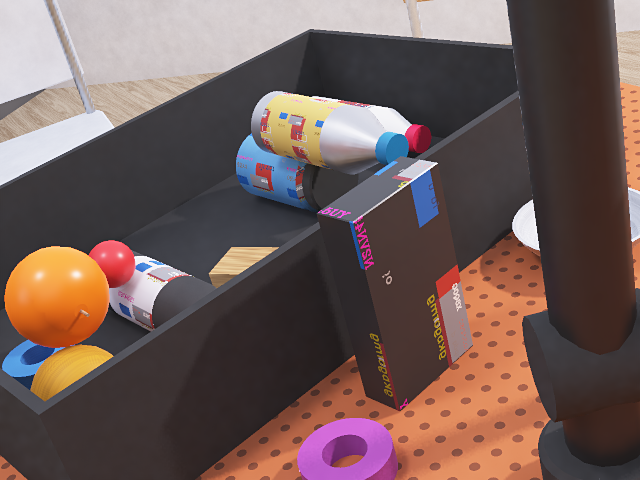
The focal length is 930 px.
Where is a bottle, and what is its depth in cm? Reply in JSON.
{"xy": [324, 133], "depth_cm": 85.5}
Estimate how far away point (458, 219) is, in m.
0.810
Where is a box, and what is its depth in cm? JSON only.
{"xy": [397, 279], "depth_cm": 65.2}
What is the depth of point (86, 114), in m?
2.736
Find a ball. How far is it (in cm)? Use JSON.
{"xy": [114, 262], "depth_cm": 80.6}
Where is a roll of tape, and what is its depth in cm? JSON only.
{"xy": [345, 444], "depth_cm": 65.3}
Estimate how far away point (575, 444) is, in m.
0.552
